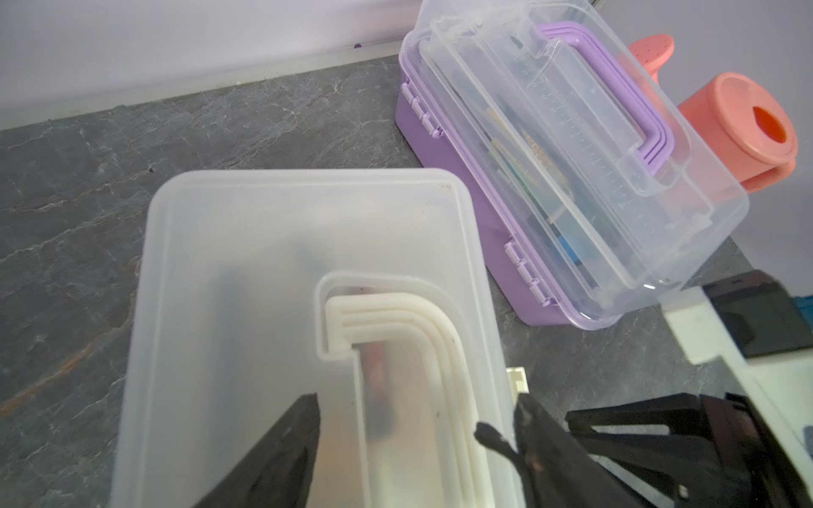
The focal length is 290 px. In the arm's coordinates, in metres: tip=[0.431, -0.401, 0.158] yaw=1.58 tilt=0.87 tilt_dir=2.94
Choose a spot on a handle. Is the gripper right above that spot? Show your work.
Handle: at (396, 316)
Where the gripper would land: (365, 387)
Offset right in the image ≈ -0.002 m
Offset up in the image ≈ 0.032 m
Image right, in the arm's axes = (cos(yaw), sin(yaw)) = (cos(1.58), sin(1.58)) = (-0.009, 1.000)
Image up, in the arm's axes = (-sin(yaw), cos(yaw)) = (-1.000, -0.009)
Move = offset right * image right + offset up * image up = -0.002 * (-0.009, 1.000) + 0.032 * (-1.000, -0.009) = (-0.032, -0.002) m
Goal = tip + move = (0.431, -0.401) + (-0.032, -0.002) = (0.399, -0.403) m
Length of the move = sqrt((-0.032)^2 + (-0.002)^2) = 0.032 m
Lined up (within 0.02 m)? 0.032 >= 0.02, so no
